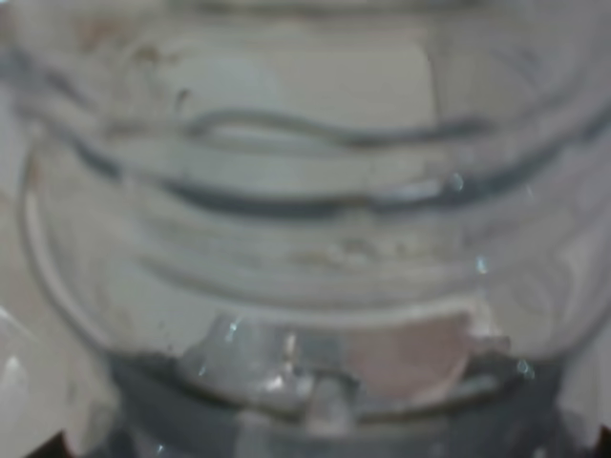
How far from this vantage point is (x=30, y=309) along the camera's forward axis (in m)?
0.208

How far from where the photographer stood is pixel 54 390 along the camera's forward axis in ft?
0.709

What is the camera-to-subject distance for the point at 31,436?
0.697 ft

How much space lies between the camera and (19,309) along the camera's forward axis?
0.208 m

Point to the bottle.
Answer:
(305,239)
